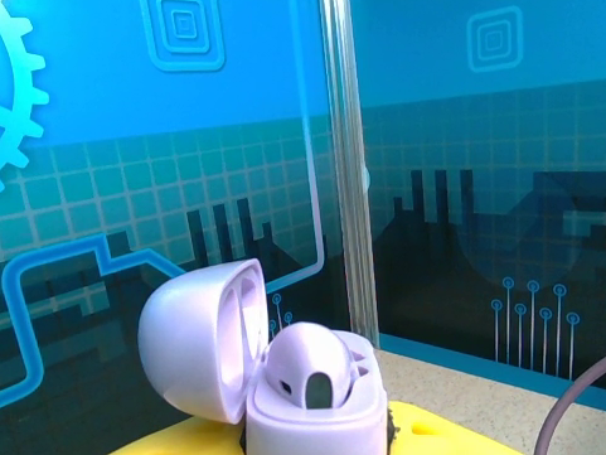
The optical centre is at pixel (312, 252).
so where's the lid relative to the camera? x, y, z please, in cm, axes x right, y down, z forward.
(-1.5, 0.9, 6.7)

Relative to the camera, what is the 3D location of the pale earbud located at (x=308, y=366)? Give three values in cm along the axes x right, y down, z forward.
(-0.1, 1.5, 6.5)

